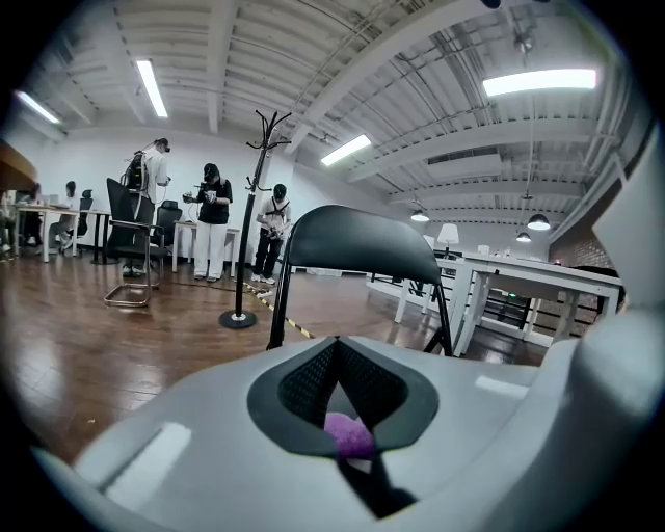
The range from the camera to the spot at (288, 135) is 2.69 meters.
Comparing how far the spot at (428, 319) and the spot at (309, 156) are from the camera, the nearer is the spot at (428, 319).
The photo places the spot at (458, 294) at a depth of 0.66 meters.
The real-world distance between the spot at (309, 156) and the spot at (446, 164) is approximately 2.99 meters.
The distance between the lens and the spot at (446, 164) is 2.36 meters.
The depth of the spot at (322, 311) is 1.64 meters.
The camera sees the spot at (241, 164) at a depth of 2.52 meters.
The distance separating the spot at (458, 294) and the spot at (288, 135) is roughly 3.81 meters.
